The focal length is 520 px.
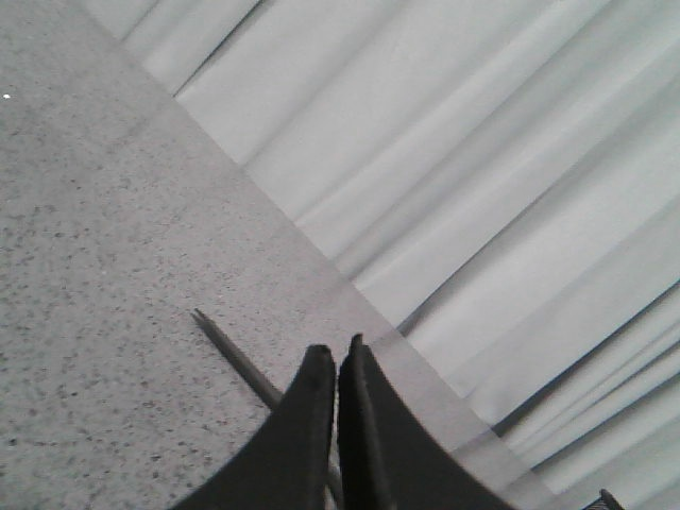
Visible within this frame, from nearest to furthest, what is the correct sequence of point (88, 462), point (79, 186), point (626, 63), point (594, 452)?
point (88, 462)
point (79, 186)
point (626, 63)
point (594, 452)

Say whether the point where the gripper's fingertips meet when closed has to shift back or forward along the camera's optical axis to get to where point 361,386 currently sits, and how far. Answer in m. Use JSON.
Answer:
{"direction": "back", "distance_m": 0.024}

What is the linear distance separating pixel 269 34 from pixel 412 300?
1.188 feet

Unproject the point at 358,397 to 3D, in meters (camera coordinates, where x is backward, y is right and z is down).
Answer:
(-0.089, 0.003, 0.028)

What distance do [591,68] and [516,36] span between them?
0.10m

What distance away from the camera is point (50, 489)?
0.17 metres

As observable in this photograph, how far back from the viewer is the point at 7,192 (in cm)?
24.7

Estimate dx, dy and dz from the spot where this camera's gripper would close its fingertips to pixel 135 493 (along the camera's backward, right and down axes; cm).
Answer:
(-7.8, -7.5, 6.2)

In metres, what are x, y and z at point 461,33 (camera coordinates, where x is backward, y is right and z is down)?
(-0.581, 0.133, -0.221)

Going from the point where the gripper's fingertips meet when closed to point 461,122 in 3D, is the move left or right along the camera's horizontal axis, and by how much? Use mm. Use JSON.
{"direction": "right", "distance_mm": 134}

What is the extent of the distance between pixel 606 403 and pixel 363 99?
569 mm

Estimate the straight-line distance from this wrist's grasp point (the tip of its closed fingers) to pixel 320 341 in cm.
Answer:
33.0

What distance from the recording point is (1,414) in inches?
6.76

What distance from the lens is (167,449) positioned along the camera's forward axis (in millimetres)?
220

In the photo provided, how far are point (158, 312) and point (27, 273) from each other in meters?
0.07

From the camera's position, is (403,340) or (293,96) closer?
(293,96)

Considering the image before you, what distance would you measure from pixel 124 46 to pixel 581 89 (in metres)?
0.49

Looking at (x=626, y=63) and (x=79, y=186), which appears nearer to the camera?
(x=79, y=186)

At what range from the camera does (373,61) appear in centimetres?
58.6

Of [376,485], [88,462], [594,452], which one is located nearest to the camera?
[376,485]

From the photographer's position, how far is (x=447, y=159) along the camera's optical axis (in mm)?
620

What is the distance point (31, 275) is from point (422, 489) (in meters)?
0.21

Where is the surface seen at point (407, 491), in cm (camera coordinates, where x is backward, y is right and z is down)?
(-6.5, 0.8, 3.1)

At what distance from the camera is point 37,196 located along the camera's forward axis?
0.26 meters

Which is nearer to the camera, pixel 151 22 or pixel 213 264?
pixel 213 264

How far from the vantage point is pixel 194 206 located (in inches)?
16.25

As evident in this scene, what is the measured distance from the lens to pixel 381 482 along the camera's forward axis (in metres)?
0.07
